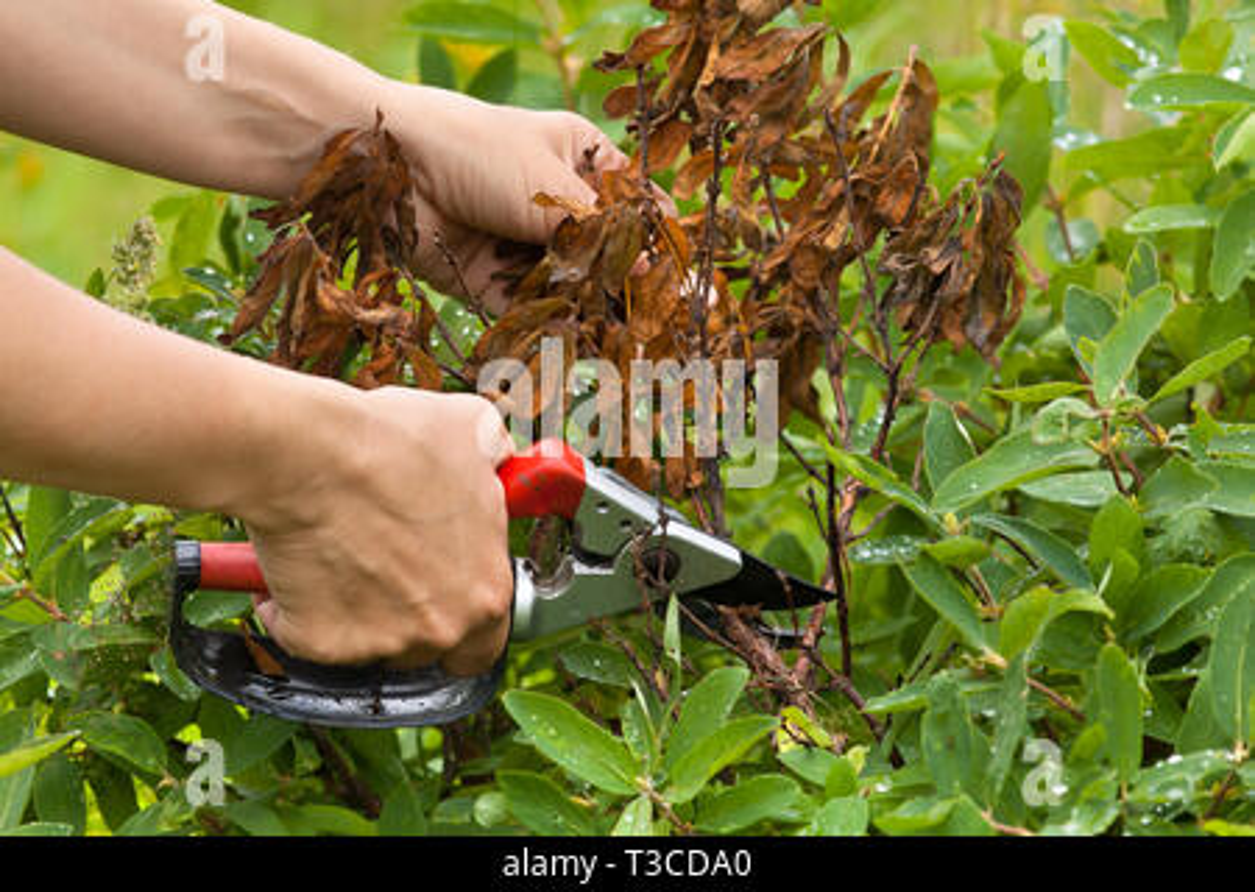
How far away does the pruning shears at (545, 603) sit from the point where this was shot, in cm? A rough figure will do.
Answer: 83 cm
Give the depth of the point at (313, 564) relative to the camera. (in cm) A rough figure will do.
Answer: 79 cm
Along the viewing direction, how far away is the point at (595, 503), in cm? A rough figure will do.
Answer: 82 cm
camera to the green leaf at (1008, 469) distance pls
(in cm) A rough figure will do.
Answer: 78 cm
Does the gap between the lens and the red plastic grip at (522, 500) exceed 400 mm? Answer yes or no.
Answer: yes
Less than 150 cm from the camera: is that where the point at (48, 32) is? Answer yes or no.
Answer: yes
